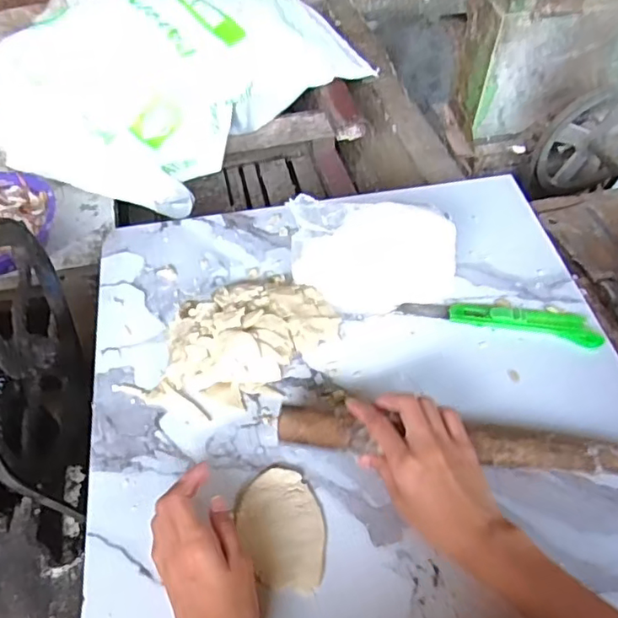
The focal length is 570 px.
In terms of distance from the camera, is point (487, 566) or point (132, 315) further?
point (132, 315)

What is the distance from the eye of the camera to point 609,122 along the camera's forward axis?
0.967 metres

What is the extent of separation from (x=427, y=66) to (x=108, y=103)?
1.076 m

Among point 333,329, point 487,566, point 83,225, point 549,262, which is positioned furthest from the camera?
point 83,225

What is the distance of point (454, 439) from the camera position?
43.4 cm

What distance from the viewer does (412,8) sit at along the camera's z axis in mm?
1601

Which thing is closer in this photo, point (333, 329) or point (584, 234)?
point (333, 329)

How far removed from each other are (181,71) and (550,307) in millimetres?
730

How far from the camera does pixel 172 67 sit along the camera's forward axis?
3.249 ft

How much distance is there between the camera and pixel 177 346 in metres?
0.533

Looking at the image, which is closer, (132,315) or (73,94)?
(132,315)

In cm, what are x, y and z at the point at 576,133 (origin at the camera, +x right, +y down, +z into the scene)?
(43.5, -28.2, 96.4)

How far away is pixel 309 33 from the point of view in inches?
44.10

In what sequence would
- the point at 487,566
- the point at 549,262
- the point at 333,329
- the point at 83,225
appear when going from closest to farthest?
the point at 487,566, the point at 333,329, the point at 549,262, the point at 83,225

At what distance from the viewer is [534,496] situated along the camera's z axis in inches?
18.20

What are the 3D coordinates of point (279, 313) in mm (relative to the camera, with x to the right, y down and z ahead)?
(-28, 6, 540)

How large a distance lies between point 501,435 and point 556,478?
0.072m

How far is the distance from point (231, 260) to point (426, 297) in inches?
8.46

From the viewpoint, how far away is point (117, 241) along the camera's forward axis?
2.171 feet

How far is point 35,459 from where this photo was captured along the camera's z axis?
0.532 meters

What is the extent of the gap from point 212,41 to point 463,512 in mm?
883

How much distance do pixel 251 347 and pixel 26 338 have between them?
226 millimetres

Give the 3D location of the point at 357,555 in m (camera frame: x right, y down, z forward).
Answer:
(0.037, 0.193, 0.434)
